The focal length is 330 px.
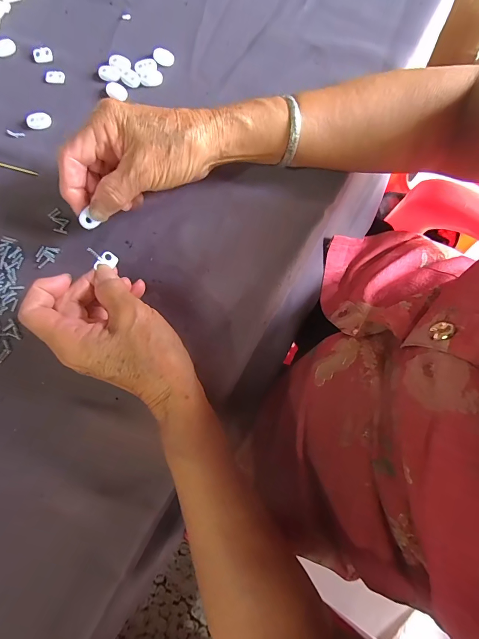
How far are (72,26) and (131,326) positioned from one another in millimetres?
374

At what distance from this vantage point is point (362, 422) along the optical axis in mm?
268

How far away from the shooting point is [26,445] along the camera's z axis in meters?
0.271

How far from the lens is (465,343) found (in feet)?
0.611

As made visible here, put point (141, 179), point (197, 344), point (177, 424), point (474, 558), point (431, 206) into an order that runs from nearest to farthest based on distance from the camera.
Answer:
point (474, 558) < point (177, 424) < point (141, 179) < point (197, 344) < point (431, 206)

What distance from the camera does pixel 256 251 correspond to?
0.307 metres

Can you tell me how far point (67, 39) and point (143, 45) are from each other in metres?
0.083

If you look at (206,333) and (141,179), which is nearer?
(141,179)

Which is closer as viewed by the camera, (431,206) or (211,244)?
(211,244)

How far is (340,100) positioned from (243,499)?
31.1cm

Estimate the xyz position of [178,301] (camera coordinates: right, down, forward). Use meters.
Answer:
(-0.053, -0.016, 0.294)

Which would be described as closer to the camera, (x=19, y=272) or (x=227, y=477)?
(x=227, y=477)

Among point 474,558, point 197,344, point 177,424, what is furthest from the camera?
point 197,344

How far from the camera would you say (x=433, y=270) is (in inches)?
12.97

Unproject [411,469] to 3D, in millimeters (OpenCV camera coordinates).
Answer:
(103, 90, 200)

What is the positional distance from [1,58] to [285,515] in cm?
55.0

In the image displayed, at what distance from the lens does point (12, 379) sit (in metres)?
0.281

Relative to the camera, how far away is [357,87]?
0.265 m

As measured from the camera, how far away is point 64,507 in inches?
10.21

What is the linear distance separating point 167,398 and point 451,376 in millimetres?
170

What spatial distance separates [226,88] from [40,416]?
361 millimetres

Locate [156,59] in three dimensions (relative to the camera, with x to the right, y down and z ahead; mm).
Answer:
(-87, -273, 351)

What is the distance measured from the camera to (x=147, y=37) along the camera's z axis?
1.189ft
